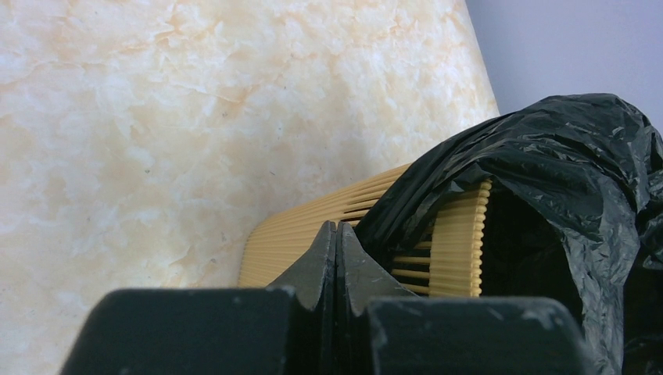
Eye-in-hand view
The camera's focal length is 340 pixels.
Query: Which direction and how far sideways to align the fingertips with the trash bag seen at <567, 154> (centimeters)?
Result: right 7.8 cm
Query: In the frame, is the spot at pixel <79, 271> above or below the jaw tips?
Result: below
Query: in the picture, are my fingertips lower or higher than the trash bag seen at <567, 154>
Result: lower
